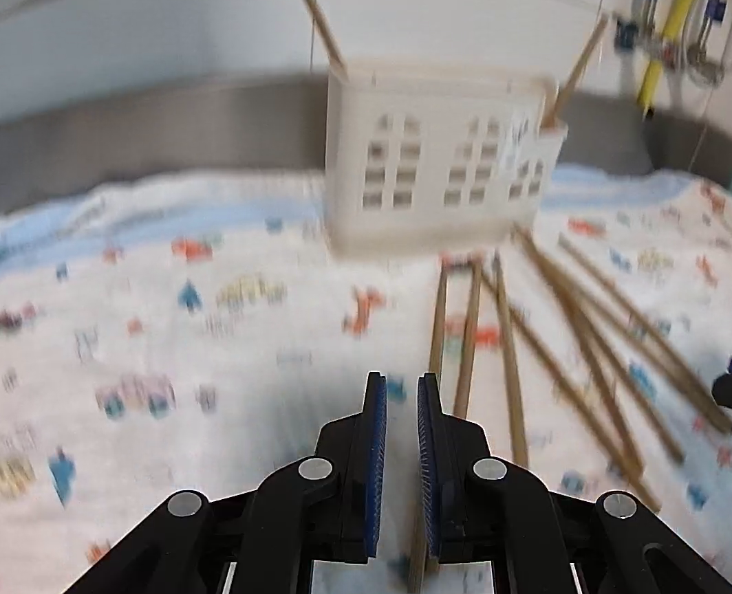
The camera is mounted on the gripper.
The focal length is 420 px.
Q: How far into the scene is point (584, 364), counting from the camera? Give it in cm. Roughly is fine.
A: In camera coordinates, point (584, 364) has a depth of 26 centimetres.
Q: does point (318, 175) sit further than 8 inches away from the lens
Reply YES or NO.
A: YES
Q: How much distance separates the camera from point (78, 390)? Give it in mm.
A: Measured from the camera, point (78, 390) is 218 millimetres away.
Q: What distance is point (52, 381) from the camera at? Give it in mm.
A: In this image, the depth of point (52, 381) is roughly 219 millimetres.
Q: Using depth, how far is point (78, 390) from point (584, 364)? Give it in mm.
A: Point (78, 390) and point (584, 364) are 335 millimetres apart.
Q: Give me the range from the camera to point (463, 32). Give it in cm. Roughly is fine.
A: Seen from the camera, point (463, 32) lies at a depth of 36 centimetres.
